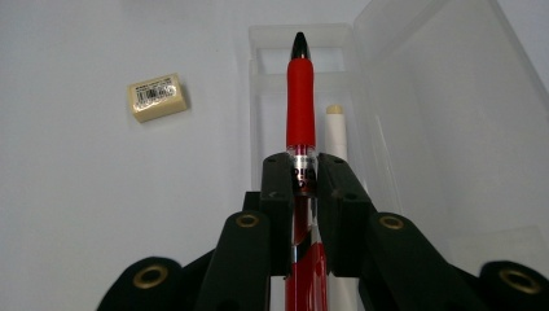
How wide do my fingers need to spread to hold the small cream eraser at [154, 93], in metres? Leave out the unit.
0.032
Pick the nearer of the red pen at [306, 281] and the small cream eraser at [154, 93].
red pen
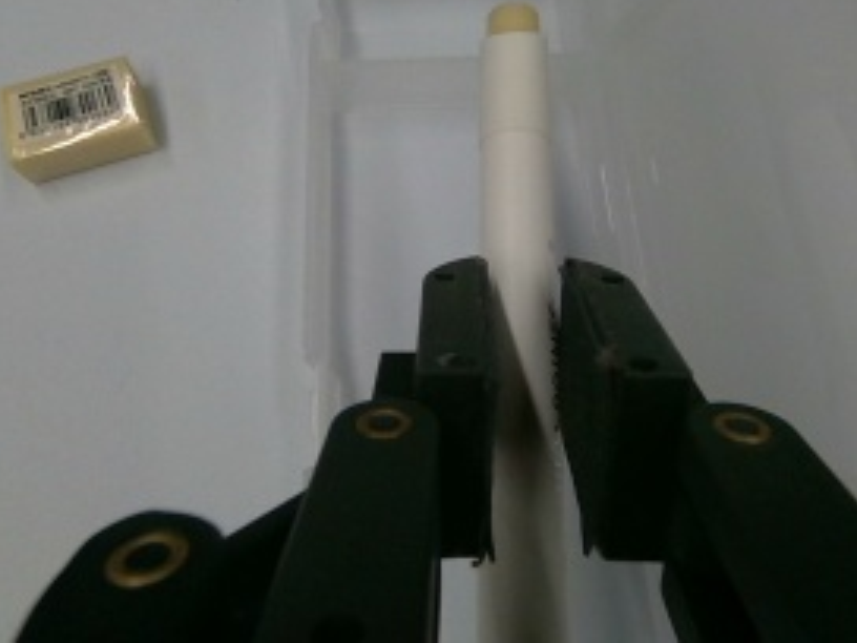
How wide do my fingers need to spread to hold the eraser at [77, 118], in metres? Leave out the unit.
0.034
